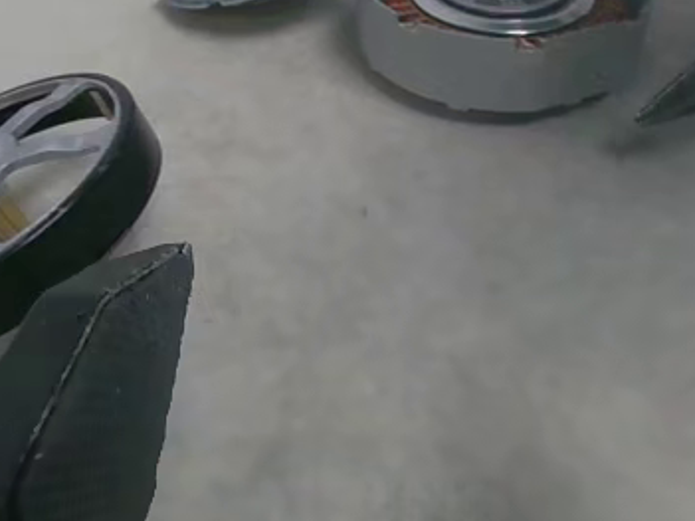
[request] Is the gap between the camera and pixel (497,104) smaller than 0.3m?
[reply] yep
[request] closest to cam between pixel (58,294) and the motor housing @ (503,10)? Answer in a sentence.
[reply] Pixel (58,294) is nearer the lens.
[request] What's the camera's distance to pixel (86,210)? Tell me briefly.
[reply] Approximately 0.158m.
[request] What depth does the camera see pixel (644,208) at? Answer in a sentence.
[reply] I'd say 0.189m.
